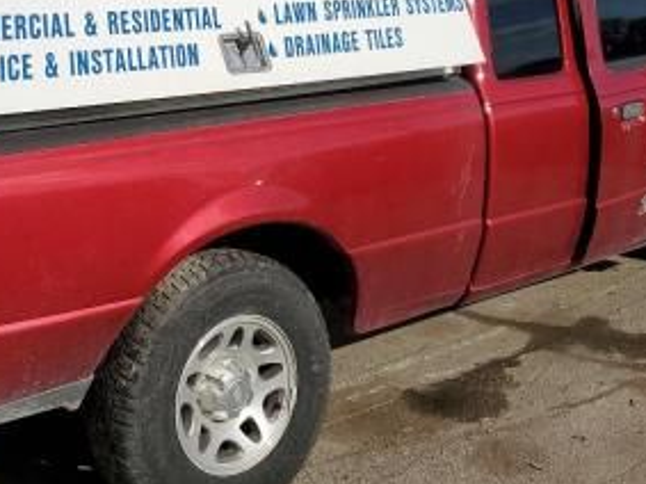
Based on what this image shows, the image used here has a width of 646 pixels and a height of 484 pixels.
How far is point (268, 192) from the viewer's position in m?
3.54

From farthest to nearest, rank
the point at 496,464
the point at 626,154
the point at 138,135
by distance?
the point at 626,154, the point at 496,464, the point at 138,135

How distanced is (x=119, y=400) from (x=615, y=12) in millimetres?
2749

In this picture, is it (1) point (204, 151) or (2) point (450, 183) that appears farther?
(2) point (450, 183)

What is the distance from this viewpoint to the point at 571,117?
4.58 meters

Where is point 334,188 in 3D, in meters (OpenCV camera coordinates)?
(0.03, -0.17, 3.75)

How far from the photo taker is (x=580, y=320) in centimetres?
558

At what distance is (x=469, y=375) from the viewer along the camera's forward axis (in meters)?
4.92

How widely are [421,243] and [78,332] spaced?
1.39m

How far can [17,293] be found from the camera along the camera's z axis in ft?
9.94

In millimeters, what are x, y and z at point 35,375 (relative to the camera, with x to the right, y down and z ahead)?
(-782, 363, 3167)

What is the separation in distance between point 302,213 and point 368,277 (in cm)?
46

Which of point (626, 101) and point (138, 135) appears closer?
point (138, 135)

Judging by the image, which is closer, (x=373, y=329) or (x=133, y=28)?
(x=133, y=28)

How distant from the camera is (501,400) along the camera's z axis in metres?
4.66

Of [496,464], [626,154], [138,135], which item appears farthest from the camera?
[626,154]

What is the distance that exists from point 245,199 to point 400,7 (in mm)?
1009

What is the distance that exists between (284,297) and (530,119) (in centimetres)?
132

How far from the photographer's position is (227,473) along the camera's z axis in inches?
143

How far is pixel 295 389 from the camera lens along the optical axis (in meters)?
3.79

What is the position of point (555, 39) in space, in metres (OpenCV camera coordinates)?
(0.90, -0.79, 4.62)

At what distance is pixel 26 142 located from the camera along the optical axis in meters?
3.05

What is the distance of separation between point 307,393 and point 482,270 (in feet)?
3.27
